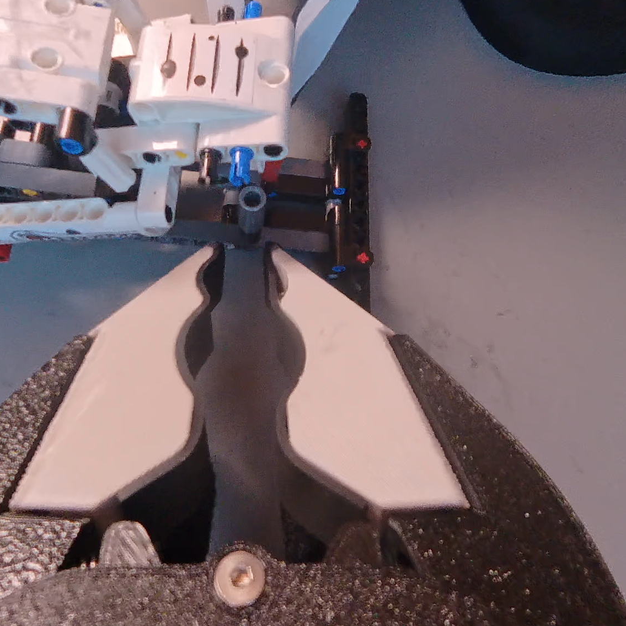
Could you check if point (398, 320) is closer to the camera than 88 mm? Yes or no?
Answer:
no
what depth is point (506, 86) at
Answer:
I'd estimate 210 mm.
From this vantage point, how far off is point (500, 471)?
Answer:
It's about 75 mm away.
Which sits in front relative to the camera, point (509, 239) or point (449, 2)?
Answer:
I'd say point (509, 239).
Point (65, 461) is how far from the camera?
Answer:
It's about 66 mm away.
